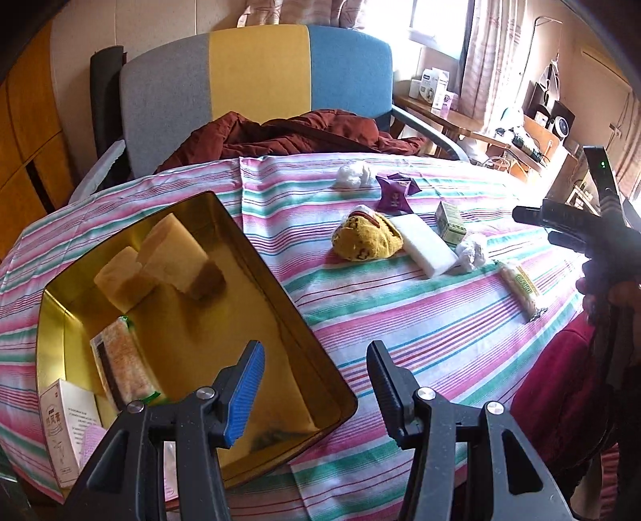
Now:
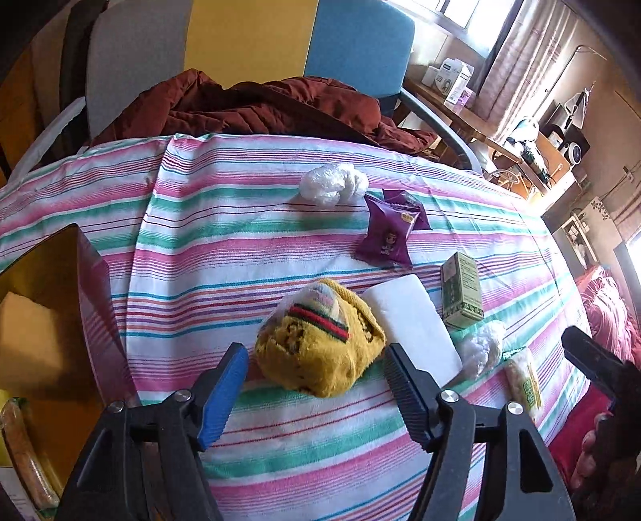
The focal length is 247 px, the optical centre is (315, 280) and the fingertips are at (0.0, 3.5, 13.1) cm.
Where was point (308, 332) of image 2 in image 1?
[360, 219]
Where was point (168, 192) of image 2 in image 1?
[251, 188]
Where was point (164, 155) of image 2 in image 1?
[240, 168]
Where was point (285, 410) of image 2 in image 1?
[353, 278]
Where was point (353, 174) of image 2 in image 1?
[366, 166]
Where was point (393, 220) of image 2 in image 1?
[394, 186]
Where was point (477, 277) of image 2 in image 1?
[458, 213]
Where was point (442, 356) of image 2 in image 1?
[442, 250]
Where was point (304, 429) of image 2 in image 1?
[366, 288]
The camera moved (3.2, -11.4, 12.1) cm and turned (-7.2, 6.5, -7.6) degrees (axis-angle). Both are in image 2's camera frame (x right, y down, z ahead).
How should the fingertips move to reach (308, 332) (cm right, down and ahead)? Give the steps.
Same point in image 1: (360, 219)
Lens distortion: small
Corrected for the turn = (360, 219) rotated by (7.2, -6.5, 7.6) degrees = (343, 191)
Disparity in y = 191 - 332 = -141 px
Pixels from centre = 191 - 280 = -89 px
Depth = (focal length * move down - pixels from centre * move ahead) / disparity = (247 * (-11.4) - (-89) * 12.1) / (-141) = (-2815.8 - (-1076.9)) / (-141) = -1738.9 / (-141) = 12.3 cm
Right of the camera = (x - centre x) * depth / focal length = (308 - 315) * 12.3 / 247 = -0.3 cm
Down from the camera = (y - centre y) * depth / focal length = (332 - 280) * 12.3 / 247 = 2.6 cm
Offset = (right, down, depth) - fingertips = (-0.3, 2.6, 12.3) - (0.0, 3.5, 13.1) = (-0.3, -0.9, -0.8) cm
Between the fingers? yes
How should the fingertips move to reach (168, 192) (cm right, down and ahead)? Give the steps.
Same point in image 1: (251, 188)
Lens distortion: too large to triangulate
Estimated depth ~ 20.6 cm
Right of the camera ~ -14.8 cm
Down from the camera ~ -8.9 cm
Offset = (right, down, depth) - fingertips = (-14.8, -8.9, 20.6) - (0.0, 3.5, 13.1) = (-14.8, -12.4, 7.5) cm
Between the fingers? no
